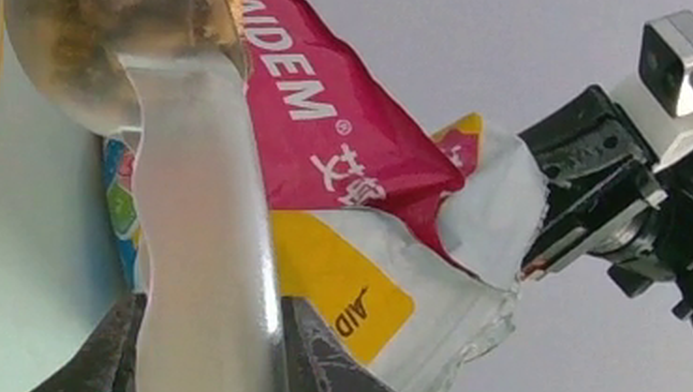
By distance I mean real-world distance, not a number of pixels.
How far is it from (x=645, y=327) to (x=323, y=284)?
2.277 ft

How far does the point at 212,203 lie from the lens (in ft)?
0.426

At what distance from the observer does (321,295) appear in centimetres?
31.6

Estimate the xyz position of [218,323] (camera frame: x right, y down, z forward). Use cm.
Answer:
(-2.0, 1.9, 12.0)

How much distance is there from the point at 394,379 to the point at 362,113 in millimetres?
138

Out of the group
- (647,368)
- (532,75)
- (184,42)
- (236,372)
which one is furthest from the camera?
(647,368)

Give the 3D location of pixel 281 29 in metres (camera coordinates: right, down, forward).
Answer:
(-0.034, -0.084, 0.409)

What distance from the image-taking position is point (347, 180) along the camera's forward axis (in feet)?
1.234

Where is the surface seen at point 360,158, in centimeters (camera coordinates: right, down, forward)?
(0.5, -1.7, 38.4)

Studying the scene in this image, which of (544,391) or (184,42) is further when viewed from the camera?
(544,391)

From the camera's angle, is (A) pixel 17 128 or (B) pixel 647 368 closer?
(A) pixel 17 128

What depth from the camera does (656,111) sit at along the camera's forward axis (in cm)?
47.4

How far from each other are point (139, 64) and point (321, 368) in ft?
0.223

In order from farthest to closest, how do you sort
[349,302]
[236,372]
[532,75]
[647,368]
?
[647,368] > [532,75] > [349,302] > [236,372]

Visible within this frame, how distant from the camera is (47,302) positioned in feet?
1.139

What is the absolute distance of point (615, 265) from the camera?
561 millimetres

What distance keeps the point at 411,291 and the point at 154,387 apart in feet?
0.733

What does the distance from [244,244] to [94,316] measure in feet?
0.971

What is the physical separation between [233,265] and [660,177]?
1.421 feet

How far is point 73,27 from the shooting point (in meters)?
0.142

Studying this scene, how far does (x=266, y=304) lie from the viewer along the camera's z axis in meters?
0.125

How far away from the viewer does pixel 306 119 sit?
0.382 meters
